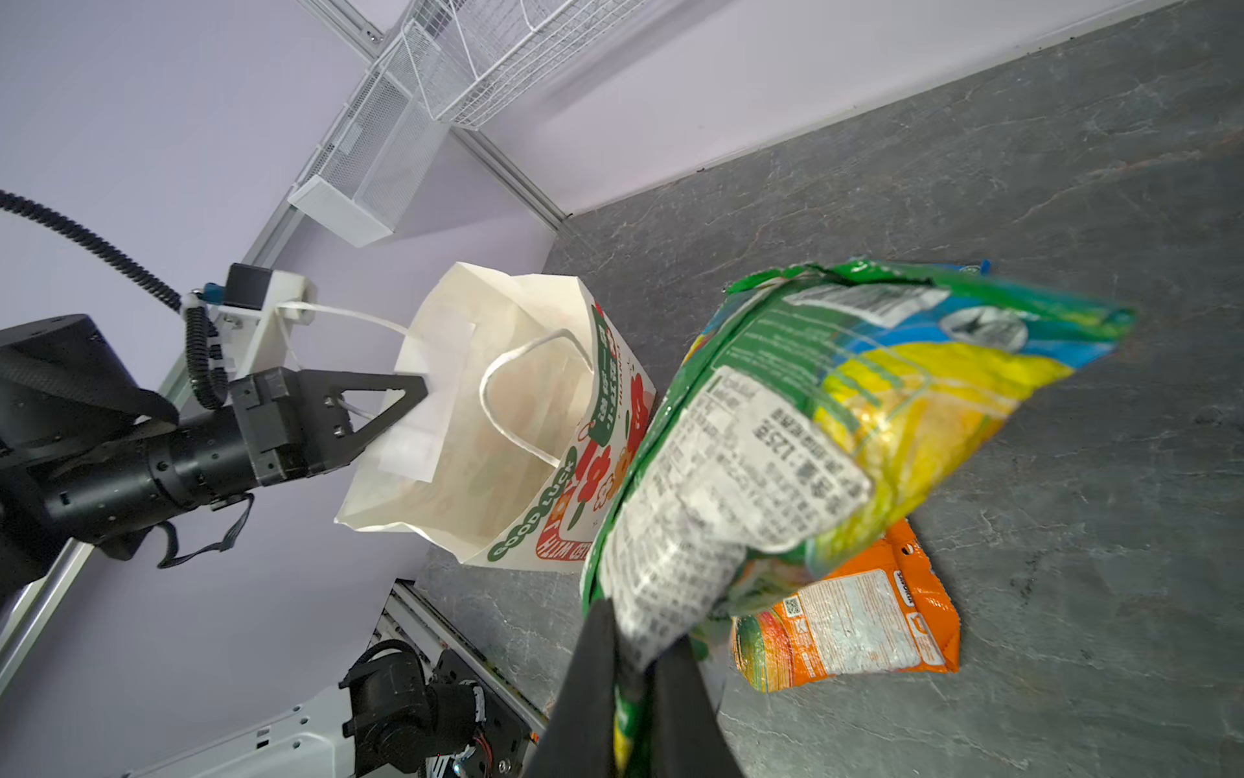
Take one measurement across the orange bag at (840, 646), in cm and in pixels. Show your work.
True size ≈ 14.3 cm
Opposite edges: (762, 691), (943, 587)
Apparent size = sqrt((943 - 762)^2 + (691 - 587)^2) = 209 px
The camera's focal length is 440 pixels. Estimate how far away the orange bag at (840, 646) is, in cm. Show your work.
Depth = focal length * true size / apparent size = 440 * 14.3 / 209 = 30.1 cm
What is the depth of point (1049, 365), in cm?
6.6
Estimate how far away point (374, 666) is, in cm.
45.1
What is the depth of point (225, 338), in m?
0.30
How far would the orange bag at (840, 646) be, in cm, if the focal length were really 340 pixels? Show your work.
Depth = focal length * true size / apparent size = 340 * 14.3 / 209 = 23.3 cm
